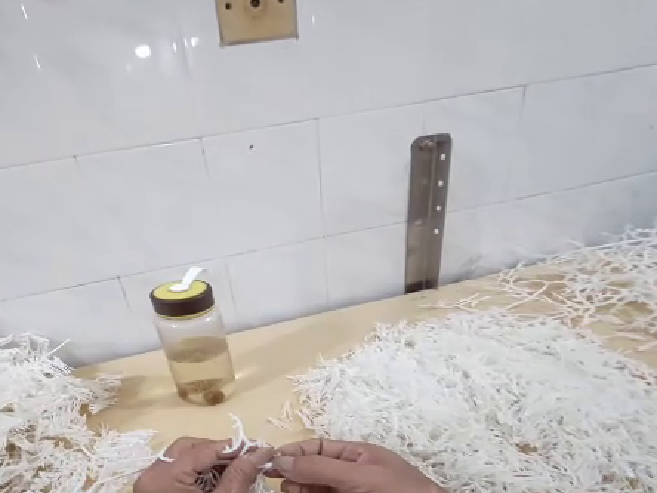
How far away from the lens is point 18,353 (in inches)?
18.82

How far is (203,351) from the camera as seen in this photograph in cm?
48.7

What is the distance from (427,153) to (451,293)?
271mm

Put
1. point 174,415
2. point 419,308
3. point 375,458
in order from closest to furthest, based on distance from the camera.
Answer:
1. point 375,458
2. point 174,415
3. point 419,308

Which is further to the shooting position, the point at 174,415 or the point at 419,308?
the point at 419,308

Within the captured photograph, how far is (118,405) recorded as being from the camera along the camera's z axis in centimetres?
49.5

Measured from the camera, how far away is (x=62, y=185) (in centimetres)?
50.5

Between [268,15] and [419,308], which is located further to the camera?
[419,308]

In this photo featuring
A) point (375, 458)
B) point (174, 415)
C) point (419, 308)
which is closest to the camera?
point (375, 458)

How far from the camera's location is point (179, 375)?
19.26 inches

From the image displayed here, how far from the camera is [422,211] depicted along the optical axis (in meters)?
0.767

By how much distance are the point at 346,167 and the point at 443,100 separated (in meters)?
0.157

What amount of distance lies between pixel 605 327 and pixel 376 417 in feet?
1.247

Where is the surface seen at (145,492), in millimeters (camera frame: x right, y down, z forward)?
(-111, 209, 255)

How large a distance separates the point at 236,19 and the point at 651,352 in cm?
65.7

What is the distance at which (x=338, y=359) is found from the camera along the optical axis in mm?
574

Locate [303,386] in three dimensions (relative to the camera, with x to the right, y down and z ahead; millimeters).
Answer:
(-24, 210, 526)

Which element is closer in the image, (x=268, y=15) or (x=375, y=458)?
(x=375, y=458)

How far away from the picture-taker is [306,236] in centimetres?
69.2

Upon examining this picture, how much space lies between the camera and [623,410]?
470 mm

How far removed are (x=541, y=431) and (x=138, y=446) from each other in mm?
356

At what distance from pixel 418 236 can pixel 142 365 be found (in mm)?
480

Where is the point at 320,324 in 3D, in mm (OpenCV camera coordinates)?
(-10, 151, 703)
